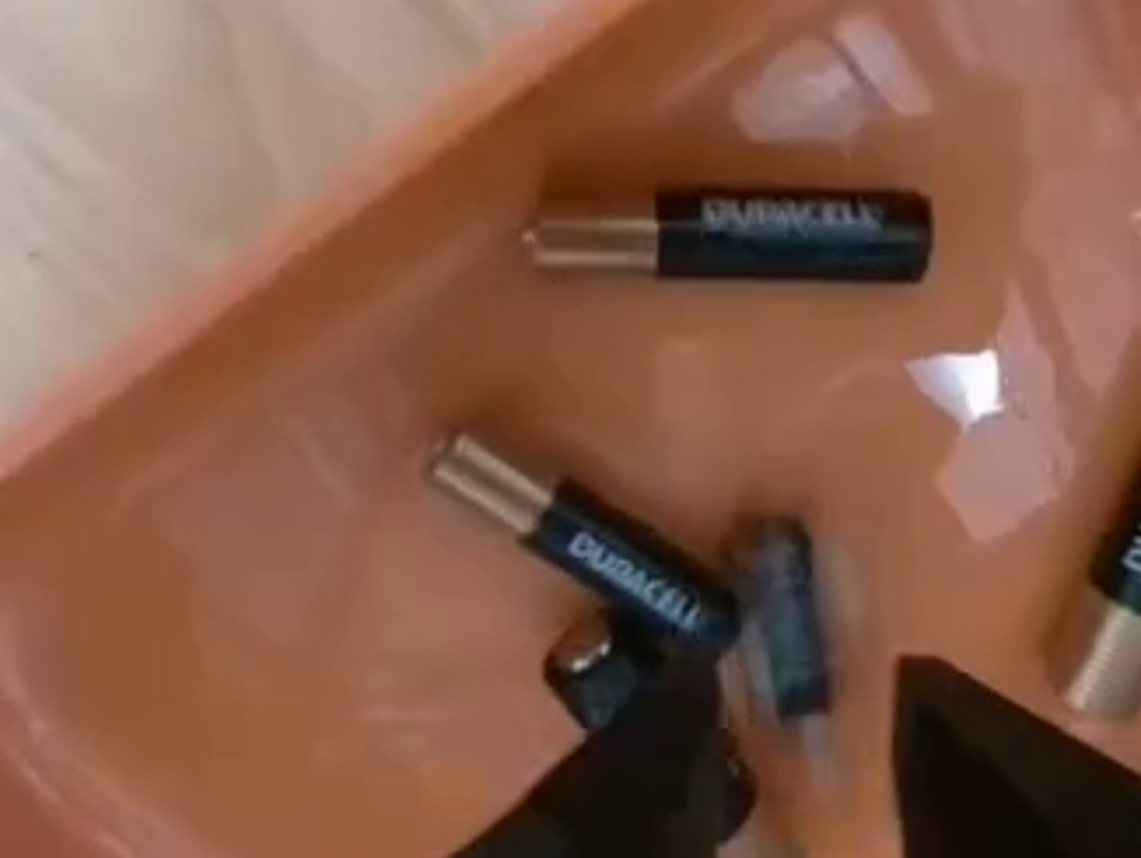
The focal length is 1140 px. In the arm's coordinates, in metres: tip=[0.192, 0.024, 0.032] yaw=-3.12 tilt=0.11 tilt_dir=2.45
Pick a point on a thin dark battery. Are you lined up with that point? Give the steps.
Thin dark battery: at (782, 621)
Going straight down, the gripper lands at: (770, 529)
Gap right in the picture ≈ 0.001 m
Gap up in the picture ≈ -0.011 m
Picture right, in the arm's axes = (cos(yaw), sin(yaw)) = (cos(-3.12), sin(-3.12)) = (-1.000, -0.022)
Picture up, in the arm's axes = (-sin(yaw), cos(yaw)) = (0.022, -1.000)
Move = gap right × picture right + gap up × picture up = 0.001 × (-1.000, -0.022) + (-0.011) × (0.022, -1.000) = (-0.001, 0.011) m
Goal = tip + move = (0.192, 0.024) + (-0.001, 0.011) = (0.191, 0.035) m
Distance to move = √((-0.001)² + 0.011²) = 0.011 m
Lined up (within 0.02 m)? 0.011 < 0.02, so yes
